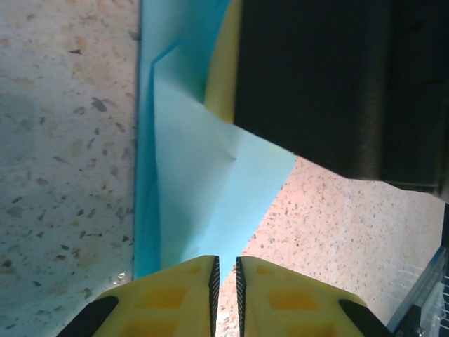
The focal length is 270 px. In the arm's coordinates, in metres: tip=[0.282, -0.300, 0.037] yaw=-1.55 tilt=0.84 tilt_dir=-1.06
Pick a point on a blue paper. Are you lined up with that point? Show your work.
Blue paper: pixel (209, 180)
Going straight down, the gripper lands at: (183, 246)
Error right in the picture ≈ 0.014 m
Error up in the picture ≈ 0.026 m
Picture right, in the arm's axes = (cos(yaw), sin(yaw)) = (cos(-1.55), sin(-1.55)) = (0.021, -1.000)
Picture up, in the arm's axes = (-sin(yaw), cos(yaw)) = (1.000, 0.021)
Move = error right · picture right + error up · picture up = 0.014 · (0.021, -1.000) + 0.026 · (1.000, 0.021) = (0.026, -0.013) m
Target = tip + move = (0.282, -0.300) + (0.026, -0.013) = (0.308, -0.313) m
Distance to move = √(0.026² + (-0.013)²) = 0.029 m
Lined up (within 0.02 m)? 0.029 ≥ 0.02, so no
